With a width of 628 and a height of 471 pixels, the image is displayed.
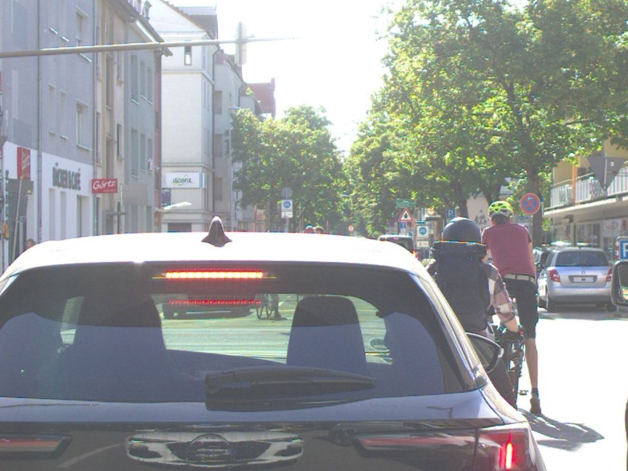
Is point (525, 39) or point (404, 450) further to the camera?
point (525, 39)

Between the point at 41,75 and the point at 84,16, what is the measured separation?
8072 millimetres

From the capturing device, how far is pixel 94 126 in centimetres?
5930

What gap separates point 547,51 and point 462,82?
321 cm

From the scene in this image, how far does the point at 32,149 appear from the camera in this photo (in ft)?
159

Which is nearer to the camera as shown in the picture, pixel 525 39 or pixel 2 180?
pixel 2 180

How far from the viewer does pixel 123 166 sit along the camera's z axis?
66948mm

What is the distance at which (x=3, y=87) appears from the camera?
4706cm

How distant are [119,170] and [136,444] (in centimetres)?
6211

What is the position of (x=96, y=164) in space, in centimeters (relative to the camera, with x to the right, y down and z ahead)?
(-664, -214, 6001)

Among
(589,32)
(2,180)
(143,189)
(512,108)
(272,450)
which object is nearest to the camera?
(272,450)

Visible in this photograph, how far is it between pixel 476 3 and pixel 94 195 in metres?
13.0

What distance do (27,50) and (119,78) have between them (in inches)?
730

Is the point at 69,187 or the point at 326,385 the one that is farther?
the point at 69,187

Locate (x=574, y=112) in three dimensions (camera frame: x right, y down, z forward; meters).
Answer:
(7.11, -3.34, 53.47)

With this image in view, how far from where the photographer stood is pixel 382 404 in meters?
4.70

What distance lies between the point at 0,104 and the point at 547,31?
15.4 metres

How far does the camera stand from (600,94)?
5401 cm

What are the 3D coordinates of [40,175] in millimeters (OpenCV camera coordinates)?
(-6820, -1492, 48978)

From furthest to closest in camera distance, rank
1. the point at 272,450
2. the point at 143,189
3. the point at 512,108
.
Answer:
1. the point at 143,189
2. the point at 512,108
3. the point at 272,450

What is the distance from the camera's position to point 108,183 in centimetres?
6259

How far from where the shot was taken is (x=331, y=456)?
4522mm

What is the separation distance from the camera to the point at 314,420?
463 cm
